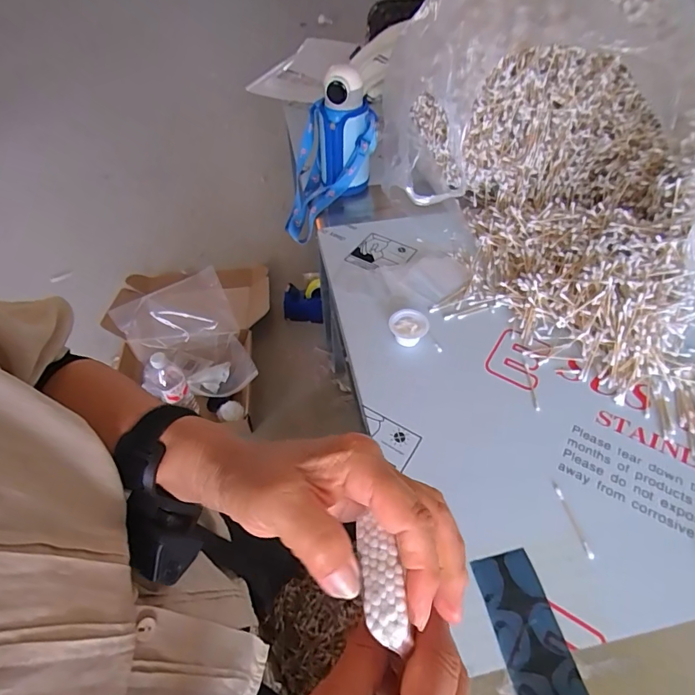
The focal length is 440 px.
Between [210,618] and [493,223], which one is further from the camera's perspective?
[493,223]

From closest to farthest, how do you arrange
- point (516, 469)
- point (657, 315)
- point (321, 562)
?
point (321, 562) < point (516, 469) < point (657, 315)

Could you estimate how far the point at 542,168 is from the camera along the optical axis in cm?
77.4

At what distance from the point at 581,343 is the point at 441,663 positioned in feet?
1.665

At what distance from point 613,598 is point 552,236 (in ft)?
1.631

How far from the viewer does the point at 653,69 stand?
0.707 m

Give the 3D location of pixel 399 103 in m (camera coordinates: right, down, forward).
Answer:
(0.100, -0.466, 0.839)

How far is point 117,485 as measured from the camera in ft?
0.806

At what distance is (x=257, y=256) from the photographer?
147.1 cm

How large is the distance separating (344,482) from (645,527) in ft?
1.371

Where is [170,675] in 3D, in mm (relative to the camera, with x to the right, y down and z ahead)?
(-102, 189, 252)

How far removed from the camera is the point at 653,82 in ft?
2.392

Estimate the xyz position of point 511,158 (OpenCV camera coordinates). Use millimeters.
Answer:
(281, -323, 749)

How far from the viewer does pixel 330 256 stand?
757 mm

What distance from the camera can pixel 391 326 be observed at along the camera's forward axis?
60.6cm

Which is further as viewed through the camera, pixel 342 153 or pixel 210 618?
pixel 342 153

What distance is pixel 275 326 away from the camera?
50.28 inches

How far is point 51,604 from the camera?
7.10 inches

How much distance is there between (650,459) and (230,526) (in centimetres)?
47.2

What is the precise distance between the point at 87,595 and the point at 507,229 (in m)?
0.721

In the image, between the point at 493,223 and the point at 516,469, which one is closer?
the point at 516,469

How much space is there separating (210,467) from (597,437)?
1.565 feet

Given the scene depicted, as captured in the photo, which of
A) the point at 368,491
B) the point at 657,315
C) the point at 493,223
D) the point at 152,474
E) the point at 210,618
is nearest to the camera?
the point at 368,491
